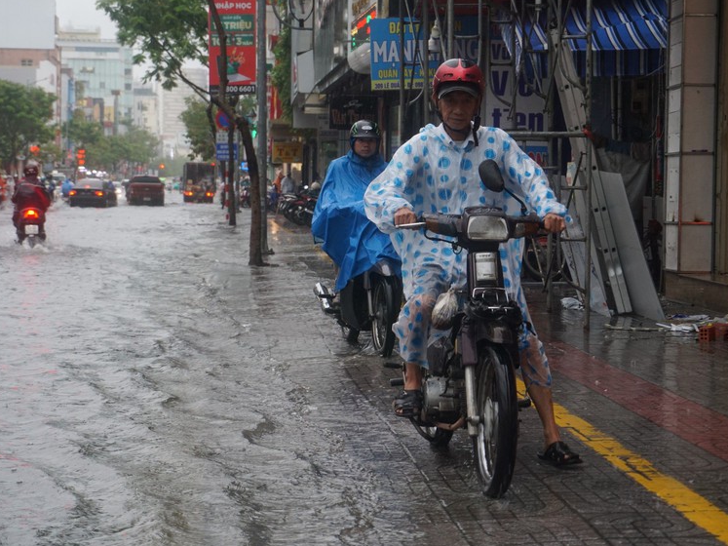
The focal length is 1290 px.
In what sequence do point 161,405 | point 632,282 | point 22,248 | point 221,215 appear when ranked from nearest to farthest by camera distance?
1. point 161,405
2. point 632,282
3. point 22,248
4. point 221,215

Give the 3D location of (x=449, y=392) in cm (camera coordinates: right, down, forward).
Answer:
(38, 54, 579)

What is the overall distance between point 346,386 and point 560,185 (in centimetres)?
473

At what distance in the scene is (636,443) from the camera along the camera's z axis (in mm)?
6410

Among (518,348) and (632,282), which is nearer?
(518,348)

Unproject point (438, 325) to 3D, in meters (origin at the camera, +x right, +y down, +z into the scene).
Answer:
(0.32, 0.22, 5.57)

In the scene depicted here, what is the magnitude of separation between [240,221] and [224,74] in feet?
66.9

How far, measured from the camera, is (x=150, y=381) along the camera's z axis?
28.7 feet

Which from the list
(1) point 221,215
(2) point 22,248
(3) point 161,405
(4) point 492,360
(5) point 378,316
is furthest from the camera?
(1) point 221,215

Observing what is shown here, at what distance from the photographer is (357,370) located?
30.1 feet

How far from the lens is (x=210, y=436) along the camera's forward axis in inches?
267

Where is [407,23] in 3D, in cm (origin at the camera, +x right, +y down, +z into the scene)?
(60, -338, 1751)

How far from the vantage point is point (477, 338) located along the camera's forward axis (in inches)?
212

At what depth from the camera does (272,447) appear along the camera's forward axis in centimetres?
648

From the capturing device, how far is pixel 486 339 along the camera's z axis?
5331mm

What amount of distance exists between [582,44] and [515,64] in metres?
0.93

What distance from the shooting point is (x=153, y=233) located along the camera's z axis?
33069 millimetres

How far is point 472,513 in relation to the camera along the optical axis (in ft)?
16.7

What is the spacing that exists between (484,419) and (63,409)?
123 inches

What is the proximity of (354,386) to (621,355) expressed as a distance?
233cm

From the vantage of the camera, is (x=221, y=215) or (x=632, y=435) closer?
(x=632, y=435)

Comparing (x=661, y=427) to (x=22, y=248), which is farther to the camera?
(x=22, y=248)

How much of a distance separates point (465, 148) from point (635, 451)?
1673 mm
